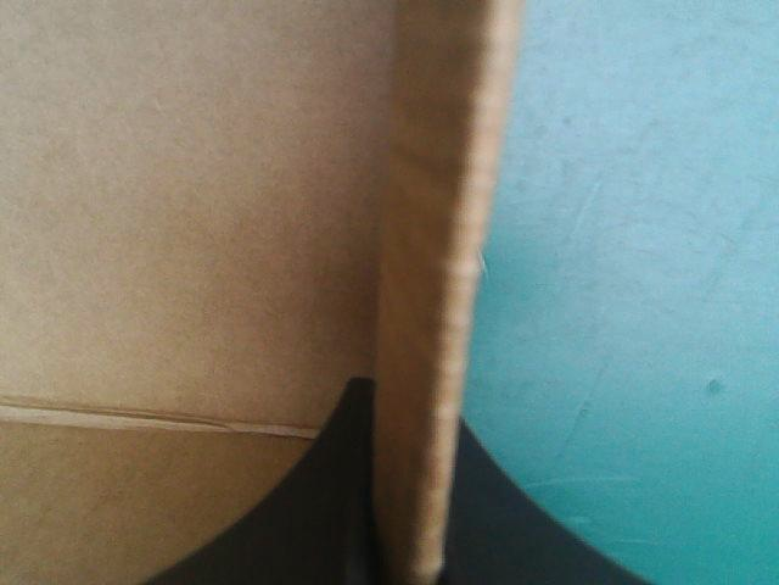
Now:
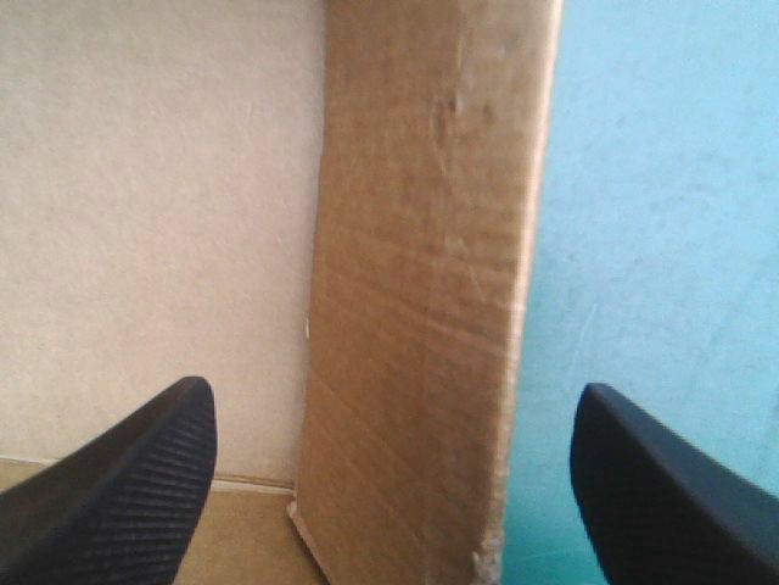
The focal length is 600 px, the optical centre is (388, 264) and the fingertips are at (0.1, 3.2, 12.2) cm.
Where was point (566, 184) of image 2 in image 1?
[561, 22]
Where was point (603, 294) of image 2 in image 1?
[607, 169]
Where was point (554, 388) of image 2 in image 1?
[541, 290]
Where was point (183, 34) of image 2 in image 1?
out of view
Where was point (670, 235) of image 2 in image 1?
[695, 89]
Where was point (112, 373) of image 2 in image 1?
out of view
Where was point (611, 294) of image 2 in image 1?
[618, 168]
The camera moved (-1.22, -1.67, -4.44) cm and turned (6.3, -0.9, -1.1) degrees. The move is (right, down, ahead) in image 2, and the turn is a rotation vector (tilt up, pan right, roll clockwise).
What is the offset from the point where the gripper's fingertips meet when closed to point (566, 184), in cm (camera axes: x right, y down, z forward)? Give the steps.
Match in image 1: (561, 22)
Lens distortion: small
Without the rotation = (561, 22) rotated by (-6.3, 0.9, 1.1) degrees = (569, 98)
Parallax in y = 98 - 184 = -86 px
Pixels from centre = 98 - 264 = -166 px
Depth = (focal length * move down - pixels from centre * move ahead) / parallax = (600 * (-1.67) - (-166) * (-4.44)) / (-86) = (-1002 - 737.04) / (-86) = -1739.04 / (-86) = 20.2 cm
Right of the camera = (x - centre x) * depth / focal length = (566 - 388) * 20.2 / 600 = 6.0 cm
Down from the camera = (y - centre y) * depth / focal length = (184 - 264) * 20.2 / 600 = -2.7 cm
Offset = (right, down, depth) - fingertips = (6.0, -2.7, 20.2) - (0.1, 3.2, 12.2) = (5.9, -5.9, 8.0) cm
Would closing now pinch that exact spot? no
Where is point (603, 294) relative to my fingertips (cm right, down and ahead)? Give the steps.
Match in image 1: (607, 169)
Lens distortion: small
Without the rotation = (607, 169) rotated by (-6.3, 0.9, 1.1) degrees = (616, 240)
Parallax in y = 240 - 294 = -54 px
Pixels from centre = 240 - 264 = -24 px
Depth = (focal length * move down - pixels from centre * move ahead) / parallax = (600 * (-1.67) - (-24) * (-4.44)) / (-54) = (-1002 - 106.56) / (-54) = -1108.56 / (-54) = 20.5 cm
Right of the camera = (x - centre x) * depth / focal length = (603 - 388) * 20.5 / 600 = 7.3 cm
Down from the camera = (y - centre y) * depth / focal length = (294 - 264) * 20.5 / 600 = 1.0 cm
Offset = (right, down, depth) - fingertips = (7.3, 1.0, 20.5) - (0.1, 3.2, 12.2) = (7.2, -2.2, 8.3) cm
Would closing now pinch that exact spot? no
